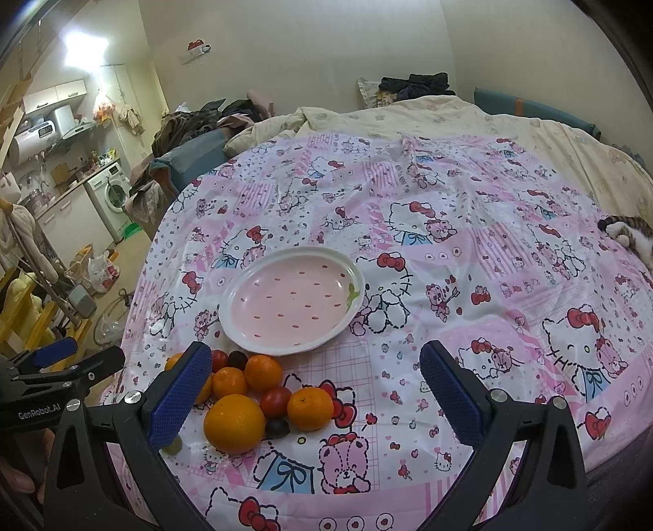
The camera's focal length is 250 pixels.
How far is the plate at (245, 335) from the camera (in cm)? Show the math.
Physical span: about 19.3 cm
Opposite edges: (225, 333), (359, 269)
Span in pixels = sqrt((359 - 225)^2 + (333 - 269)^2) = 148 px
Distance from the camera = focal length * physical span / span in pixels = 250 * 19.3 / 148 = 32.6 cm
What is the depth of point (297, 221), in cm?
46.9
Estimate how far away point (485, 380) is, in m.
0.19
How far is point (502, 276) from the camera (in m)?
0.28
